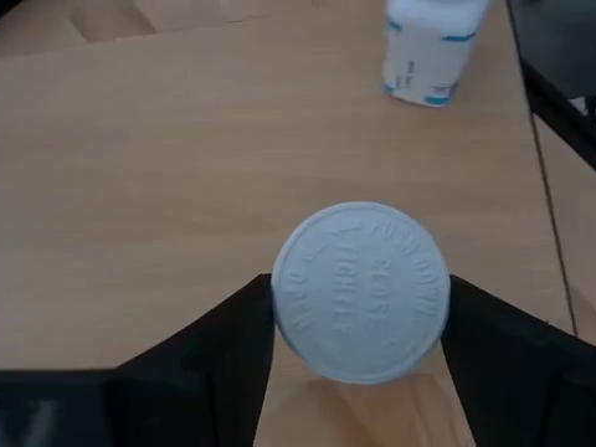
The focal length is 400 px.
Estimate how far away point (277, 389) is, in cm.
22.6
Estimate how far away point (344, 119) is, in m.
0.207
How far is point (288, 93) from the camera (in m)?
0.213
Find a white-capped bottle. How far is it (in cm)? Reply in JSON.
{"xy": [433, 25], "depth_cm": 14.9}
